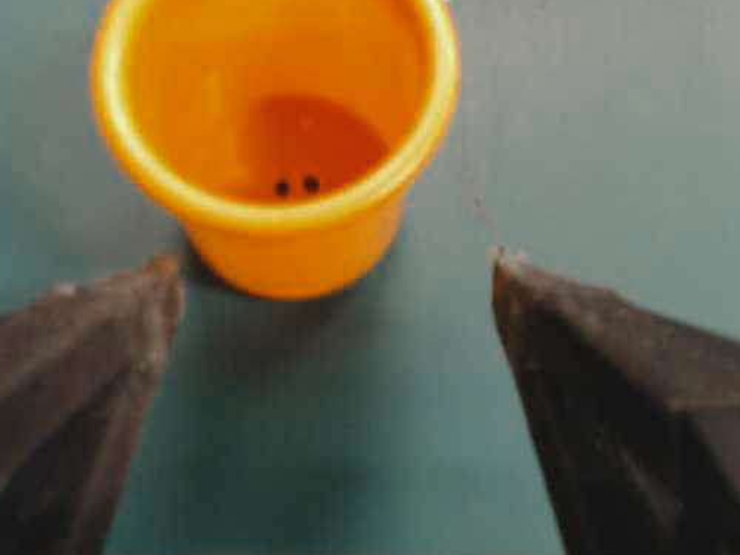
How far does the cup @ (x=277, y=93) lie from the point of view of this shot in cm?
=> Approximately 18.3 cm.
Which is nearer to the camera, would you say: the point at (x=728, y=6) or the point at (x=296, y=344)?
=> The point at (x=296, y=344).
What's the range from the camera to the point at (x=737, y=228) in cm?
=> Approximately 19.5 cm.
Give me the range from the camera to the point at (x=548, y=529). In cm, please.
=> Approximately 16.9 cm.
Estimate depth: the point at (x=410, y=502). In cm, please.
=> Approximately 17.0 cm.
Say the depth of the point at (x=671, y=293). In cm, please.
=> Approximately 18.8 cm.
